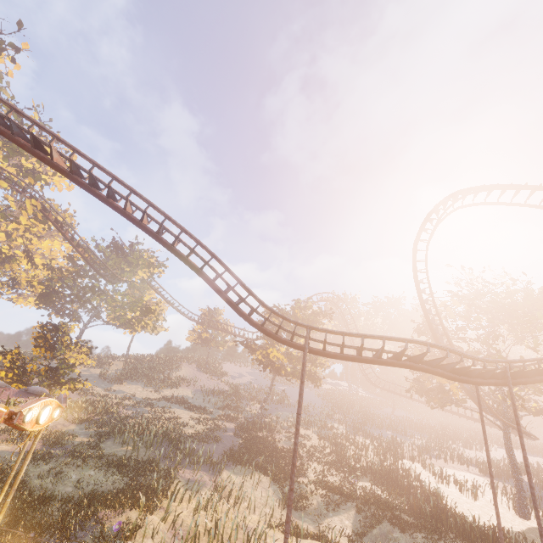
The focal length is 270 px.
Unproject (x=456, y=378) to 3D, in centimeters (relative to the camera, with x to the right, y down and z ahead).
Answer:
(942, 545, 1380)

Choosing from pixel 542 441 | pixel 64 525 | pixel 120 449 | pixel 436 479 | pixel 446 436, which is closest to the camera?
pixel 64 525

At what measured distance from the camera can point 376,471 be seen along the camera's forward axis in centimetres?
2345

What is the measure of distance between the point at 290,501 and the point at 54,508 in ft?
33.1

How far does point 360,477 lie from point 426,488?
19.1 ft

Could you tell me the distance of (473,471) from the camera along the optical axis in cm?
2930

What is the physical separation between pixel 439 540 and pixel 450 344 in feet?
40.9

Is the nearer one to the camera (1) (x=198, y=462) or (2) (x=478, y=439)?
(1) (x=198, y=462)

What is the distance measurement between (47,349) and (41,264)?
89.9 ft

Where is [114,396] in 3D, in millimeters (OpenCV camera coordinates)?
(-18369, 14685, 31859)

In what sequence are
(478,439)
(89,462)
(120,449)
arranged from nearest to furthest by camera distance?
(89,462) < (120,449) < (478,439)

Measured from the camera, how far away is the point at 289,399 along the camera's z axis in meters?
46.7

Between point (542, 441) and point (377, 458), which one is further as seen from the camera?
point (542, 441)

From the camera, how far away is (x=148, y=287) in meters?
52.3

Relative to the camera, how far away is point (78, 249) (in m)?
31.5

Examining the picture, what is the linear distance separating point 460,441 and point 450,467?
19.2m

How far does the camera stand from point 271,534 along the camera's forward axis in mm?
12906

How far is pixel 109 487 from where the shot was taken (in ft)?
47.8

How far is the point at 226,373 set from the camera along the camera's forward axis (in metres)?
53.9

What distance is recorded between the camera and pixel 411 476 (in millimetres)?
25078

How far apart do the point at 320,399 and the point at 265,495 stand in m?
36.7

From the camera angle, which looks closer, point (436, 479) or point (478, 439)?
point (436, 479)

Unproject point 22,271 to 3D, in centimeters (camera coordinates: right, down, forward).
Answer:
(-3362, 6, 3666)
